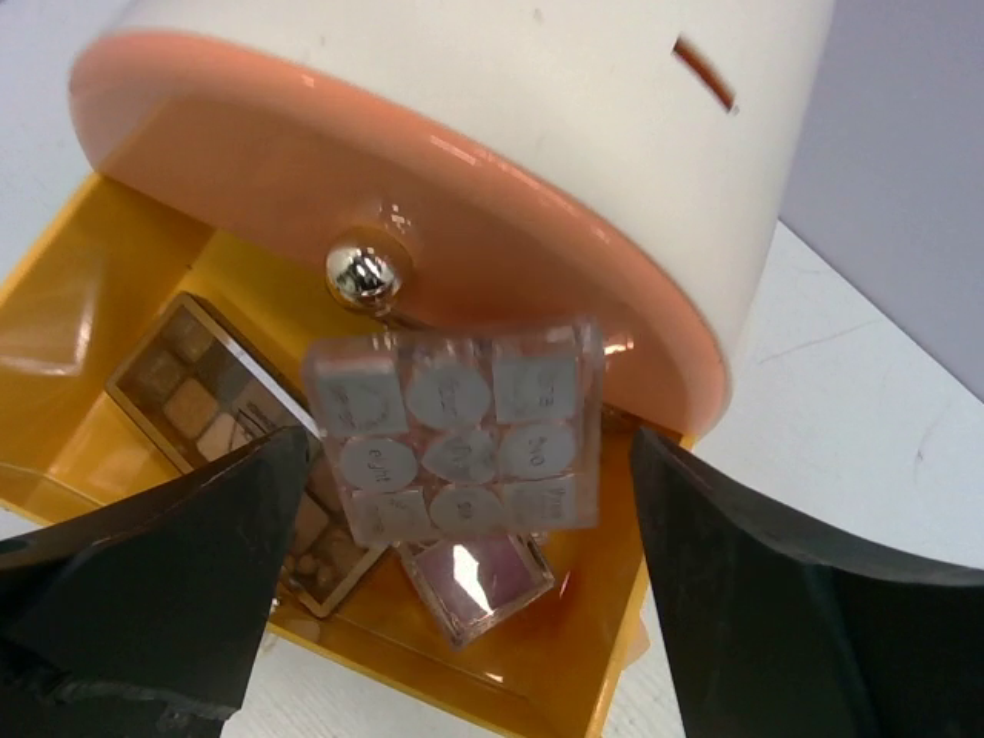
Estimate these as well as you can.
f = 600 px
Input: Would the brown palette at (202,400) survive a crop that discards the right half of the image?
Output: Yes.
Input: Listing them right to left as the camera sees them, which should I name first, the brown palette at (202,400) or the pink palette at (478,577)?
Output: The pink palette.
